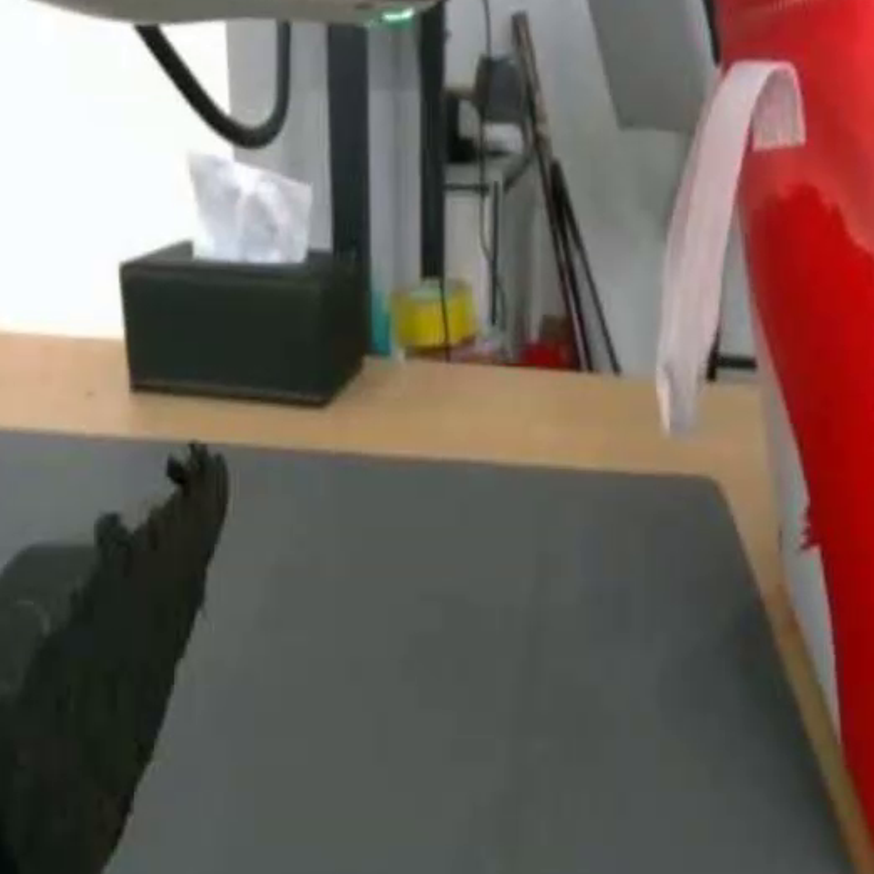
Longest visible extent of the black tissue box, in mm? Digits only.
236
